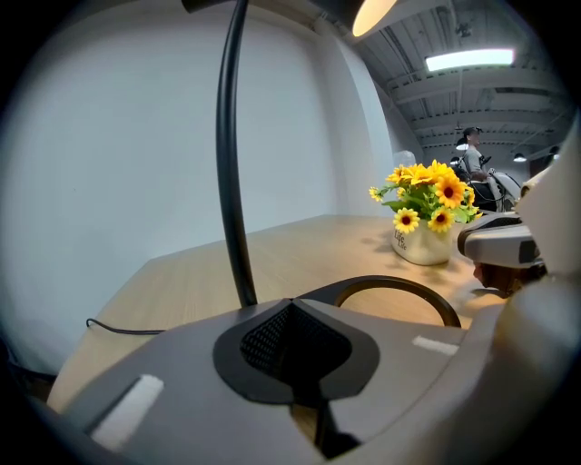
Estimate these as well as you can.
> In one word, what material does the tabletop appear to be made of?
Wood
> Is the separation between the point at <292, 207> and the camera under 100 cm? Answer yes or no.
yes
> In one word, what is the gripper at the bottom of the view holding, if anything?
Nothing
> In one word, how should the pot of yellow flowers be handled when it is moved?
Gently
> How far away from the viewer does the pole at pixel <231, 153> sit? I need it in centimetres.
6.7 cm
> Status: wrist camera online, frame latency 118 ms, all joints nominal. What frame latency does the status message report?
118 ms
